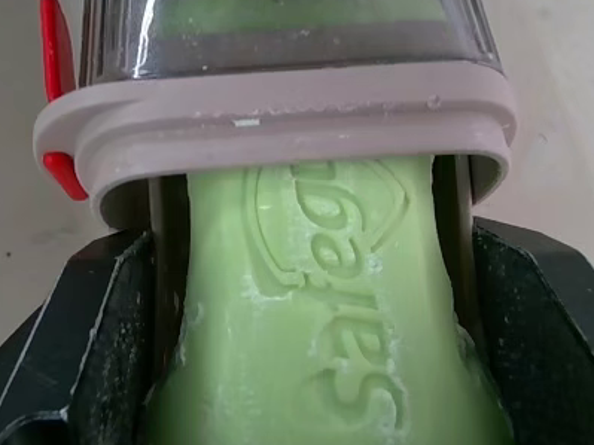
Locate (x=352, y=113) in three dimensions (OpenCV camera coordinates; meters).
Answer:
(0.007, -0.014, 0.073)

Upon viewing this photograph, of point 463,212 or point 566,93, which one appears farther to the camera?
point 566,93

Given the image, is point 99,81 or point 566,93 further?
point 566,93

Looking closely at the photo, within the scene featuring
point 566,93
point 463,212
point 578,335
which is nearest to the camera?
point 578,335

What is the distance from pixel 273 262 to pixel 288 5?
3.5 centimetres

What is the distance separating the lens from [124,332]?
2.87 inches

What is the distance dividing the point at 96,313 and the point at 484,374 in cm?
5.2

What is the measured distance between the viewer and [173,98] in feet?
0.233

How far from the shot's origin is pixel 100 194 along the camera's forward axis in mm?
70

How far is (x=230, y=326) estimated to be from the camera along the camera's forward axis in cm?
7.2

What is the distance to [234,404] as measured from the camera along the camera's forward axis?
70mm

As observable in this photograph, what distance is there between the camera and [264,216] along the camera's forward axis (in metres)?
0.075

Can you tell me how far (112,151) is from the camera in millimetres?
71

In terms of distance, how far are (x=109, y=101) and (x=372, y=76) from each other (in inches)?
1.31

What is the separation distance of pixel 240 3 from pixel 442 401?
58mm

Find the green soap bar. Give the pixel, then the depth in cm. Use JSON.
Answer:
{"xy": [328, 413], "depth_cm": 6.9}

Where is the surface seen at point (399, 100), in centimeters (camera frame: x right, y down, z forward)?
(1.3, -1.5, 7.3)

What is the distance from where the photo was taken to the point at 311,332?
71mm
